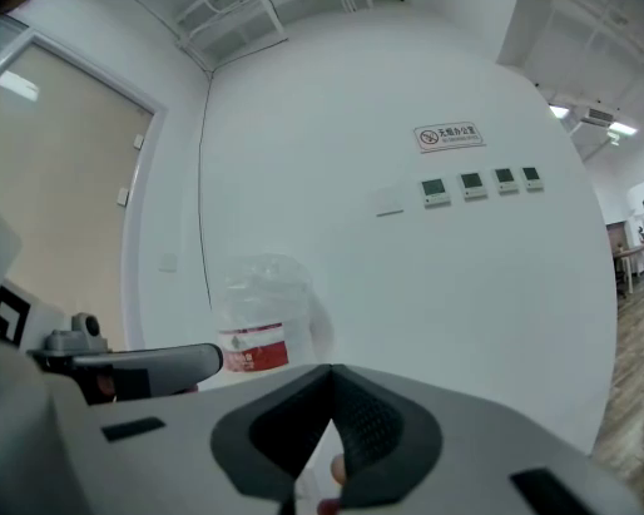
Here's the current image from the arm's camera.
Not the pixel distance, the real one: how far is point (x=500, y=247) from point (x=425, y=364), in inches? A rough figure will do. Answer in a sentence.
A straight line from point (x=500, y=247) to point (x=425, y=364) would be 17 in long.

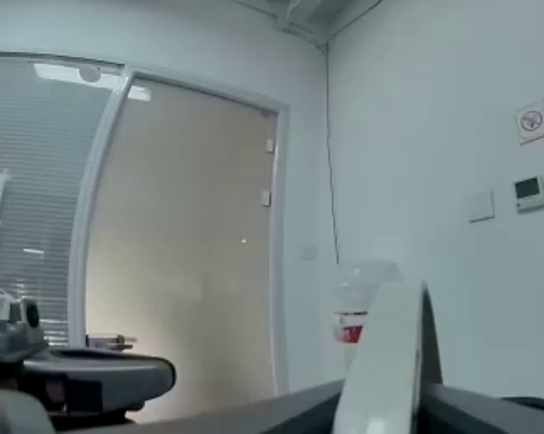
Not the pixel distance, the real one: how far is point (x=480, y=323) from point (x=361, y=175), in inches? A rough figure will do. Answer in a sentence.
A straight line from point (x=480, y=323) to point (x=361, y=175) would be 34 in long.

